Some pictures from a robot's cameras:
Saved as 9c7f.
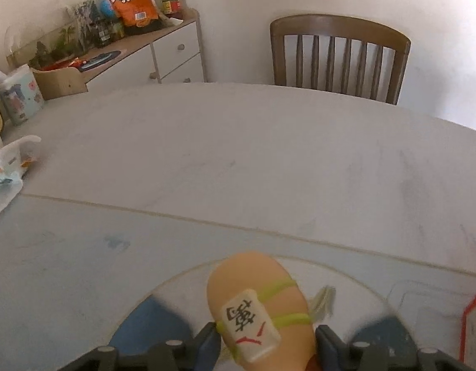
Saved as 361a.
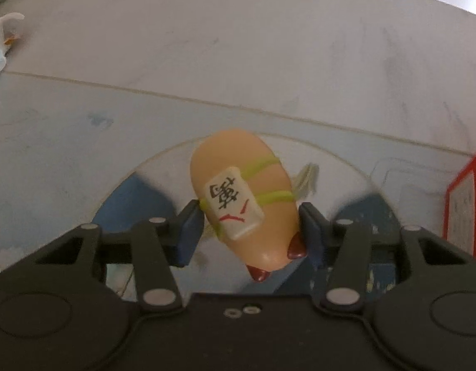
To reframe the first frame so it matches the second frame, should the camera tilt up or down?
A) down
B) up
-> A
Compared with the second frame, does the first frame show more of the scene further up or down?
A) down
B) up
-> B
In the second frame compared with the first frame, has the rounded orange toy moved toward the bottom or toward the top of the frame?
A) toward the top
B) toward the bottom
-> A
